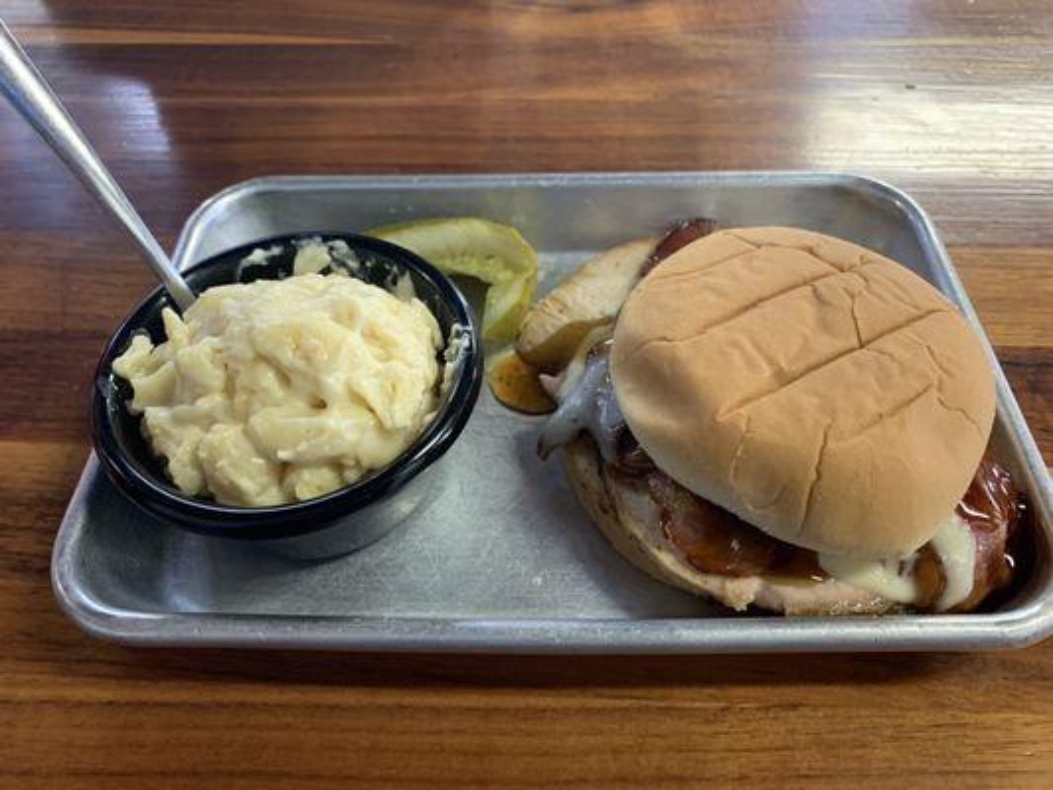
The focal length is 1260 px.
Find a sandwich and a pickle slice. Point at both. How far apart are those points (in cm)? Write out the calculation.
Sandwich: pixel (779, 421), depth ≈ 30.1 cm
Pickle slice: pixel (477, 261), depth ≈ 40.6 cm
Difference across the image ≈ 9.1 cm
Depth difference = 40.6 − 30.1 = 10.5 cm
Straight-line distance = √(difference across the image² + depth difference²) = √(9.1² + 10.5²) = 13.9 cm
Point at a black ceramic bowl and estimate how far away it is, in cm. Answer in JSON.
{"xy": [328, 510], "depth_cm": 30.9}
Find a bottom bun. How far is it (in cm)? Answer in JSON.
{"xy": [670, 567], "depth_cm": 32.2}
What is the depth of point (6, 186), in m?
0.476
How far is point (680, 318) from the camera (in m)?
0.322
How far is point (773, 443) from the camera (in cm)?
29.9
